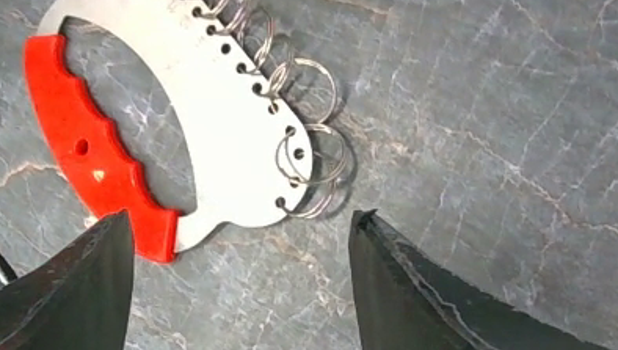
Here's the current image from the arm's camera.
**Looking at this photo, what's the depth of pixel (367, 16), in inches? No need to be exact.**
9 in.

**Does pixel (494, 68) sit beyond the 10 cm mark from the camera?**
Yes.

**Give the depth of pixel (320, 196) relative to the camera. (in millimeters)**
228 mm.

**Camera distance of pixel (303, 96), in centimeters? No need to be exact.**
23 cm.

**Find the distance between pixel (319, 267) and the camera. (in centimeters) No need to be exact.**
23 cm.

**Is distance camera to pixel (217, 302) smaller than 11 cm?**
No.

